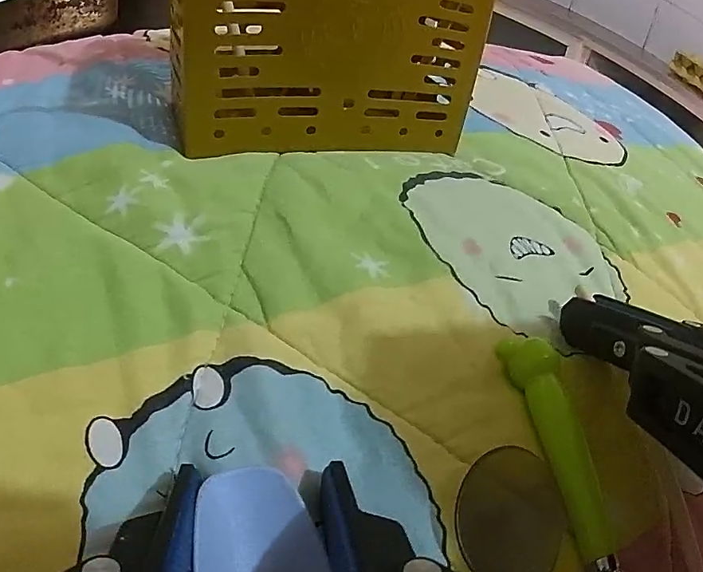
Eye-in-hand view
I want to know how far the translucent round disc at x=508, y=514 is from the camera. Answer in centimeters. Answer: About 12.3 cm.
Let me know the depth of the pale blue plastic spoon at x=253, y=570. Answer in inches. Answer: About 3.6 in.
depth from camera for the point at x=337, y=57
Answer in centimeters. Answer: About 21.2 cm.
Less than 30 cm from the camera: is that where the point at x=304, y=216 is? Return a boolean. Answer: True
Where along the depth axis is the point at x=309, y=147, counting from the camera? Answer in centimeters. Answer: About 23.9 cm.
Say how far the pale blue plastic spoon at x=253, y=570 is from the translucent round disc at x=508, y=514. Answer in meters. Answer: About 0.073 m.
